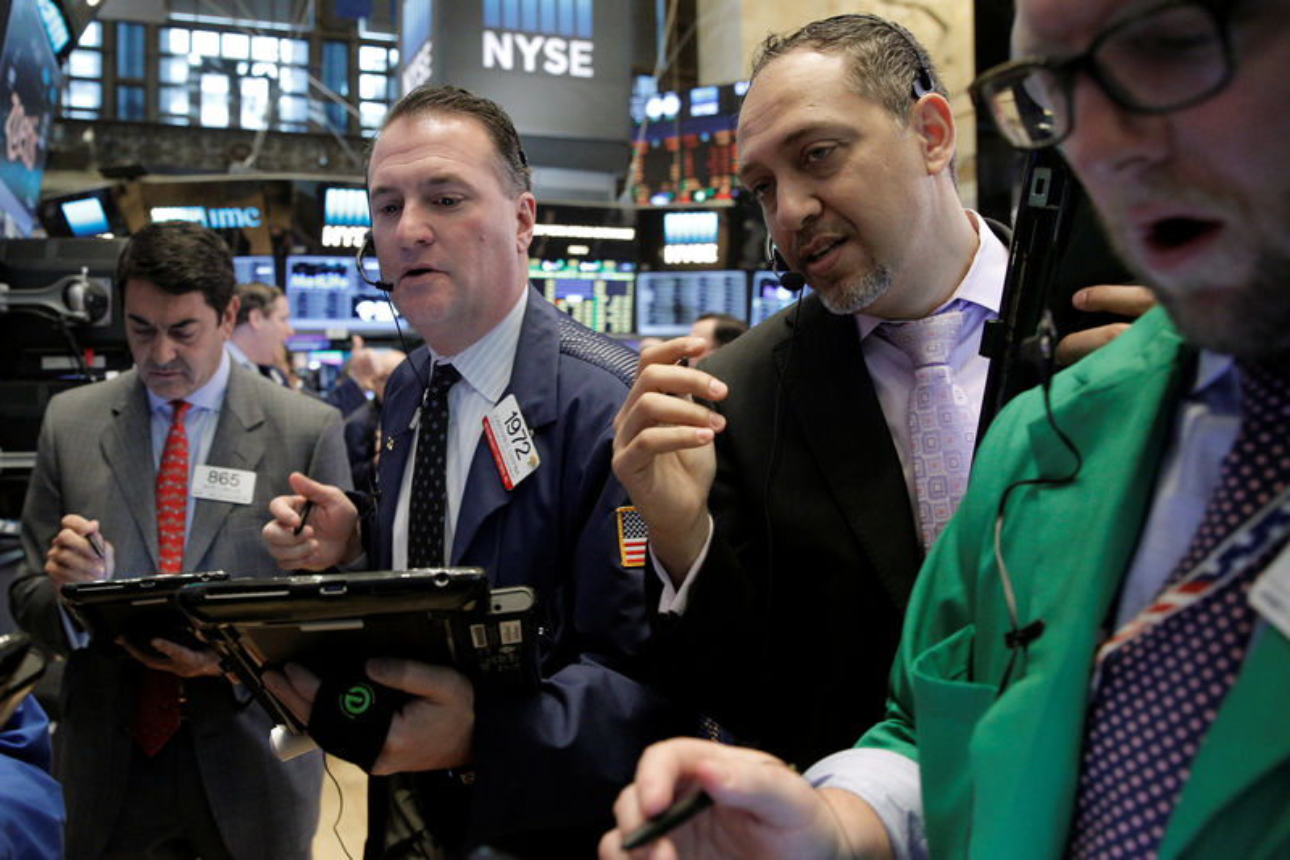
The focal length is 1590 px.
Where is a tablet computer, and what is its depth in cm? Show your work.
Pixel: (366, 626)
Edges: (192, 623), (534, 626)
Span in pixels = sqrt((534 - 192)^2 + (626 - 623)^2) = 342 px
True span: about 27.6 cm
Depth = focal length * true span / span in pixels = 1590 * 27.6 / 342 = 128.3 cm
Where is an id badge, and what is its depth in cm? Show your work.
Pixel: (510, 442)
Edges: (502, 400), (518, 483)
Span in pixels = sqrt((518 - 502)^2 + (483 - 400)^2) = 85 px
True span: about 8.1 cm
Depth = focal length * true span / span in pixels = 1590 * 8.1 / 85 = 151.5 cm
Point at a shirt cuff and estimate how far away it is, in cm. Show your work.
Pixel: (682, 592)
Edges: (661, 612), (711, 515)
Span in pixels = sqrt((711 - 661)^2 + (612 - 515)^2) = 109 px
True span: about 9.4 cm
Depth = focal length * true span / span in pixels = 1590 * 9.4 / 109 = 137.1 cm
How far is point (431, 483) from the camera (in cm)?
160.5
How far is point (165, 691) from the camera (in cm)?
188.9
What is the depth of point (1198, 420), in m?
1.035
